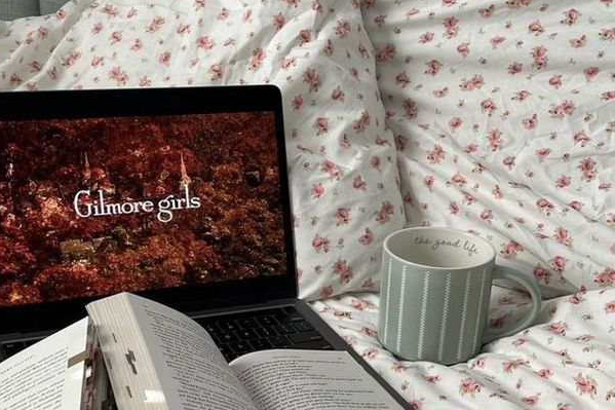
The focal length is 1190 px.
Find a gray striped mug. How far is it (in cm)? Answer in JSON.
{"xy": [443, 295], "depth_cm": 96.8}
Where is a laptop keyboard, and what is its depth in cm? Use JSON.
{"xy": [241, 333], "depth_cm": 102.9}
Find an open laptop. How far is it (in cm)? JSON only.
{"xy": [132, 212], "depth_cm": 106.2}
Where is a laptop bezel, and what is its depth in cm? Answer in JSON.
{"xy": [101, 110], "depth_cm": 105.8}
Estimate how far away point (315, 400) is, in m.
0.893
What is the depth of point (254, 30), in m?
1.158
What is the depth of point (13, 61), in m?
1.231
